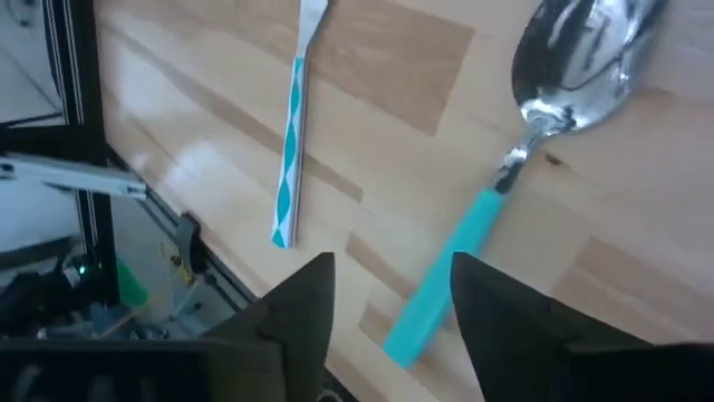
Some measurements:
- Which horizontal and vertical shift centers the end effector on the spoon at 581,59? Give it in centimeters. Roughly is fine. Say it as you would aloud.
- Six centimetres right, six centimetres up
